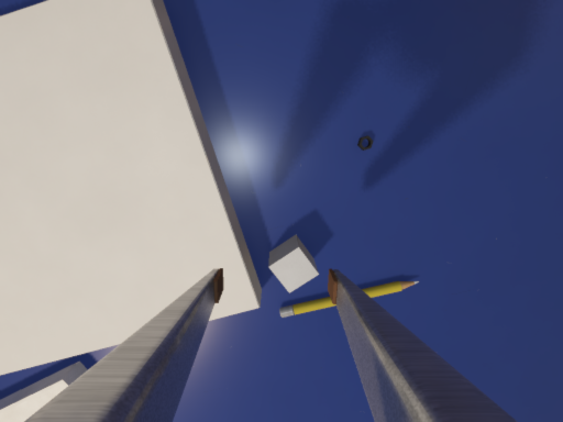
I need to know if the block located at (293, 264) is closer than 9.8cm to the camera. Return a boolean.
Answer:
False
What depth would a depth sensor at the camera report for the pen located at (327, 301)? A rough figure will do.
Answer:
~22cm
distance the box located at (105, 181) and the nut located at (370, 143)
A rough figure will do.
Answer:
~19cm
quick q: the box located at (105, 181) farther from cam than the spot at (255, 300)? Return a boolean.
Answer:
False
